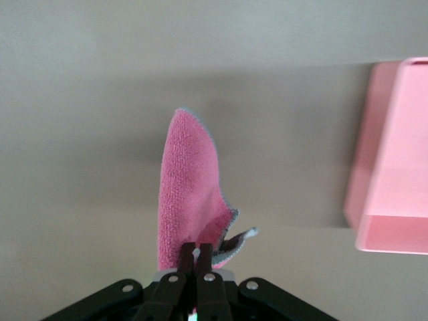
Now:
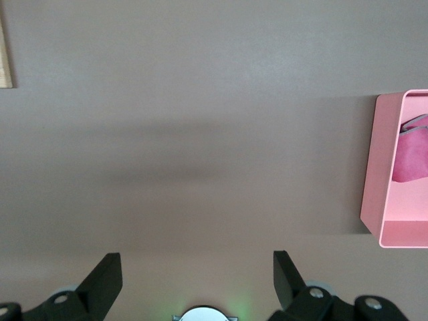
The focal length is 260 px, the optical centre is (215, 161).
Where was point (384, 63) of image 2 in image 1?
[386, 18]
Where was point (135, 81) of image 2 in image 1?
[73, 46]
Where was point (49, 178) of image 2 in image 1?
out of view
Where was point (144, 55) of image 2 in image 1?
[79, 13]
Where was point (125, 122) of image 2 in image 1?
[69, 96]
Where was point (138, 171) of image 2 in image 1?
[90, 151]
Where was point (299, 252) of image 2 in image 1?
[271, 243]
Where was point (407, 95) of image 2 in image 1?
[413, 63]
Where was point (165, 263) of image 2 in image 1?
[130, 247]
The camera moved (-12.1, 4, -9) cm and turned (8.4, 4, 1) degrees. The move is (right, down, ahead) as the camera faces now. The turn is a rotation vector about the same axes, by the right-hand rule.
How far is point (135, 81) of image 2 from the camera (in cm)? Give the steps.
Match in image 1: (73, 46)
Lens distortion: small
With the camera's turn undone = (73, 46) rotated by (-8.4, -4, -1) degrees = (55, 88)
Disparity in x = 55 - 135 = -80 px
Pixels from centre = 55 - 215 = -160 px
Depth = (focal length * move right - pixels from centre * move ahead) / disparity = (260 * (-12.1) - (-160) * (-9)) / (-80) = (-3146 - 1440) / (-80) = -4586 / (-80) = 57.3 cm
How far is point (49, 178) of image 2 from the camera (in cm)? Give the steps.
Match in image 1: out of view, so can't triangulate
Estimated depth: about 63.3 cm
